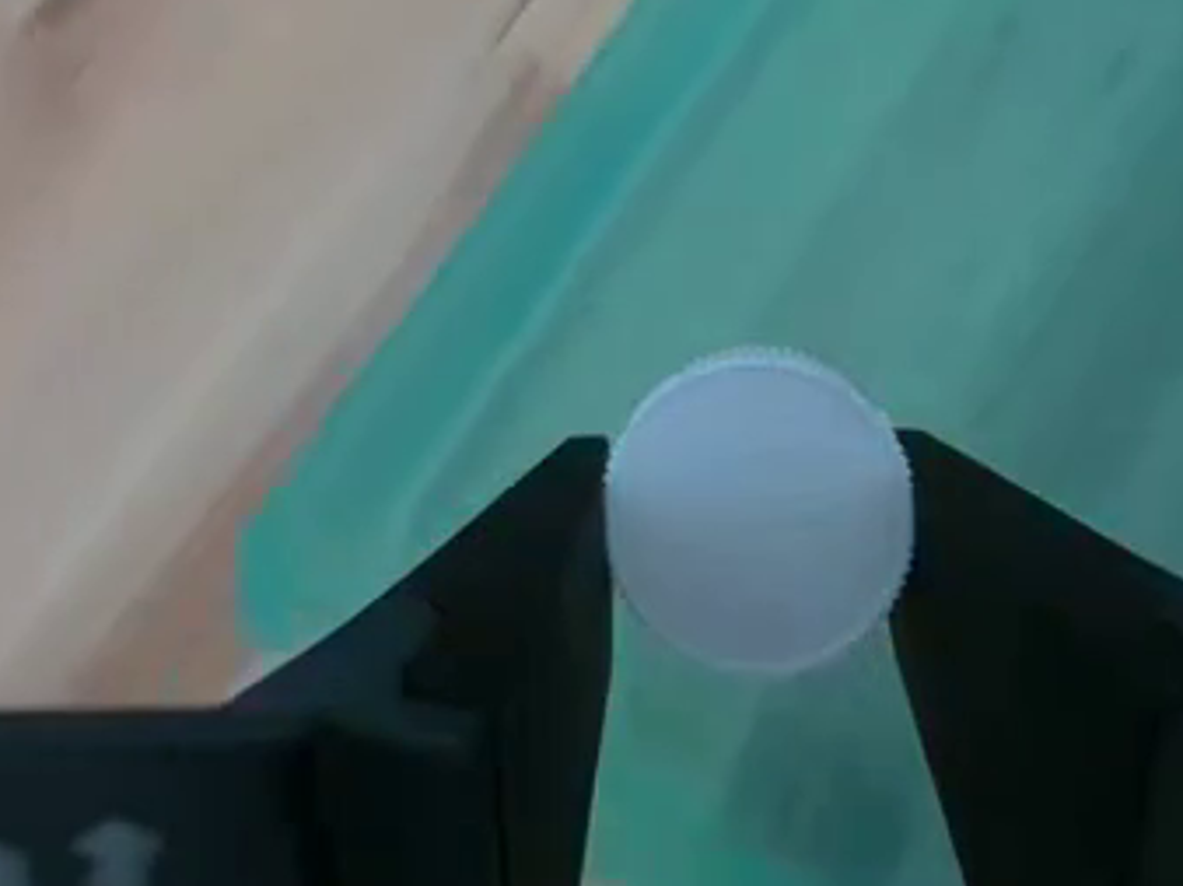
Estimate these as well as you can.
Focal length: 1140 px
Tell me if the medicine bottle is wider than 0.04m. (yes/no)
=> No.
